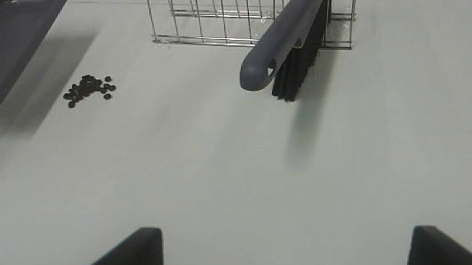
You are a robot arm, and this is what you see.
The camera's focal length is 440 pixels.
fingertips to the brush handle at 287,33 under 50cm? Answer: Yes
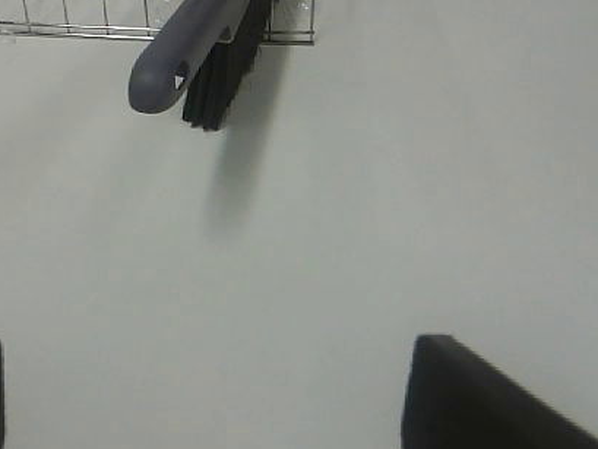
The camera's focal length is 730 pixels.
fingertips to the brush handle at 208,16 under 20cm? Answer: No
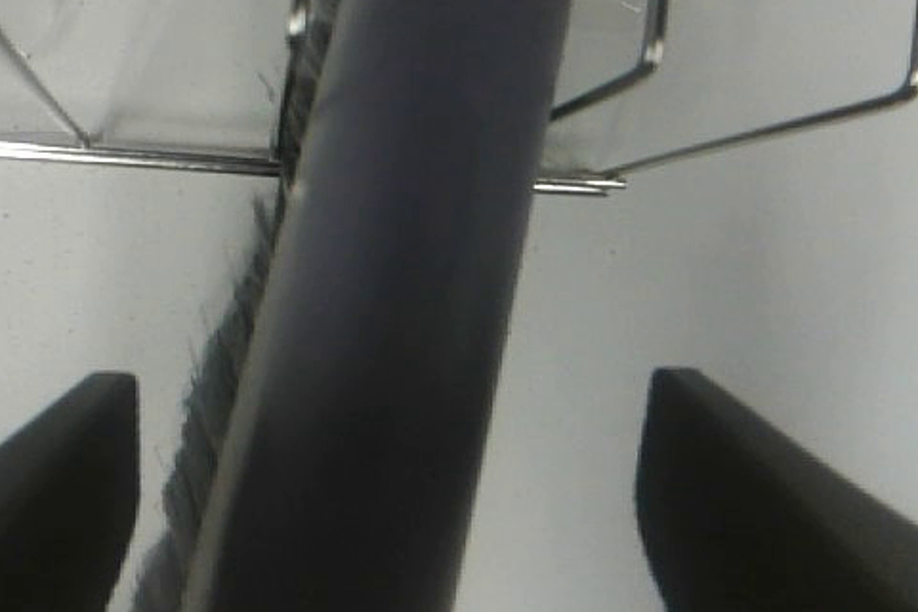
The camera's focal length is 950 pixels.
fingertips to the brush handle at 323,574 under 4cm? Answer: Yes
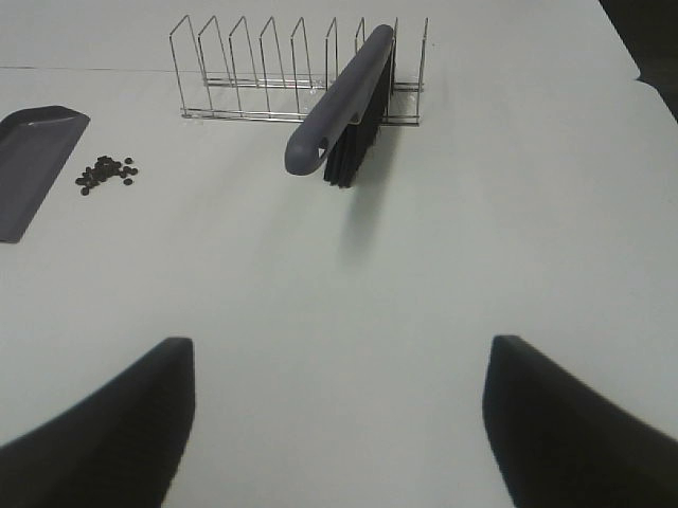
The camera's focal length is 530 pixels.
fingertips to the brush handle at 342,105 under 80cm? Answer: Yes
